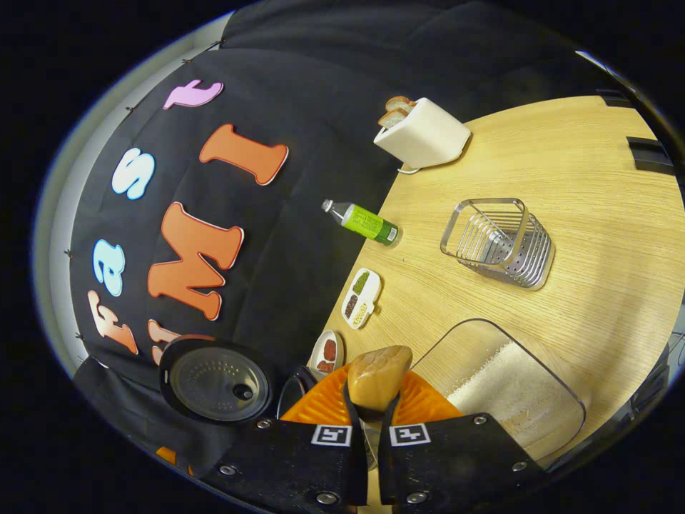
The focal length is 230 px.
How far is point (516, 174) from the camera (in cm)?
29.5
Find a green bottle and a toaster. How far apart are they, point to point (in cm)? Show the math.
Green bottle: at (366, 221), depth ≈ 50.4 cm
Toaster: at (423, 132), depth ≈ 37.6 cm
Difference in the image plane ≈ 22.2 cm
Depth difference = 50.4 - 37.6 = 12.8 cm
Straight-line distance = sqrt(difference in the image plane^2 + depth difference^2) = sqrt(22.2^2 + 12.8^2) = 25.6 cm
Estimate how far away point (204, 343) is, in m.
0.273
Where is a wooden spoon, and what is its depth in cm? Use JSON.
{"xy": [379, 378], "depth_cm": 9.5}
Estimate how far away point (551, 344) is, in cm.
17.1
